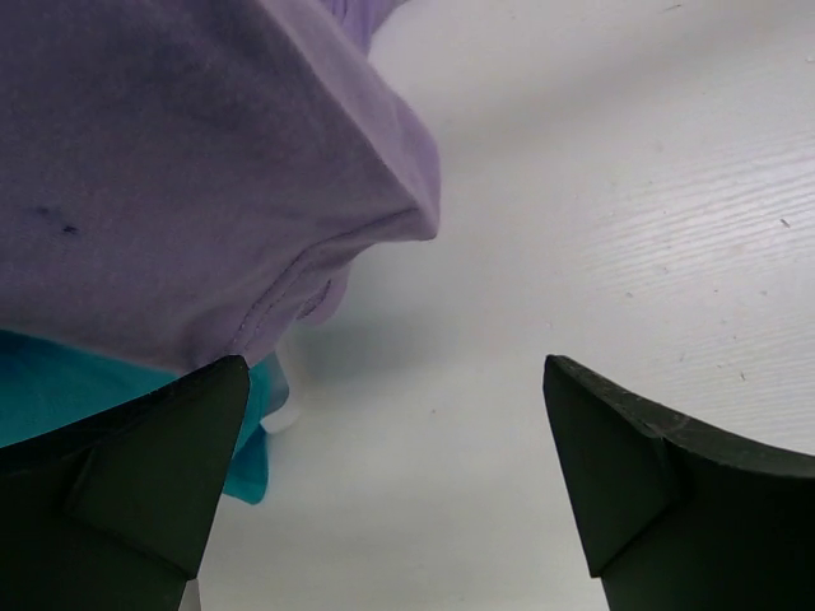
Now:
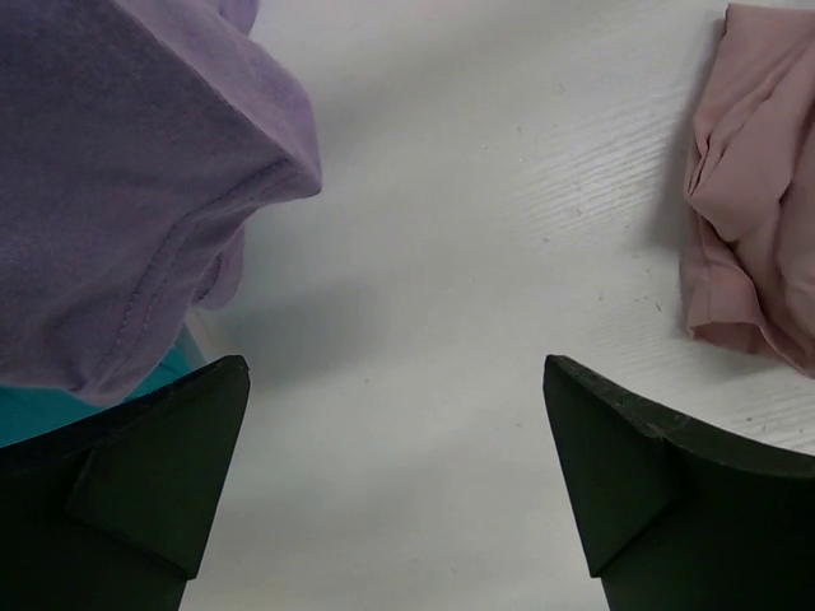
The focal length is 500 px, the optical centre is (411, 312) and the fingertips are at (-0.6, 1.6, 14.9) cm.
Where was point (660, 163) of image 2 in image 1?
[758, 230]
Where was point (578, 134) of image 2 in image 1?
[673, 193]
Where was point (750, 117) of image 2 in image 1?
out of view
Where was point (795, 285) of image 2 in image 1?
out of view
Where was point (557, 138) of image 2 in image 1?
[650, 195]
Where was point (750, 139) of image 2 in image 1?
out of view
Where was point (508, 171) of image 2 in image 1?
[597, 222]
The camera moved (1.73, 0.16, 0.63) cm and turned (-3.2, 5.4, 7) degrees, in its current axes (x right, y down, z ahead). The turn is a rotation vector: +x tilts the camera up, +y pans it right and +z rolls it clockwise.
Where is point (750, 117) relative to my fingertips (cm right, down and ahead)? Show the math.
In image 1: out of view, so can't triangulate
Estimated depth: about 22.5 cm
Right of the camera: about 15.5 cm
Down from the camera: about -8.9 cm
From the fingertips = (right, down, depth) - fingertips = (15.5, -8.9, 22.5) - (-0.6, 1.6, 14.9) = (16.1, -10.5, 7.6) cm
Between the fingers? no
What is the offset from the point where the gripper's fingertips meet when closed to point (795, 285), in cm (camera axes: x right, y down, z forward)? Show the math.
In image 1: out of view, so can't triangulate
Estimated depth: about 23.2 cm
Right of the camera: about 18.1 cm
Down from the camera: about -1.3 cm
From the fingertips = (right, down, depth) - fingertips = (18.1, -1.3, 23.2) - (-0.6, 1.6, 14.9) = (18.7, -2.9, 8.3) cm
Between the fingers? no
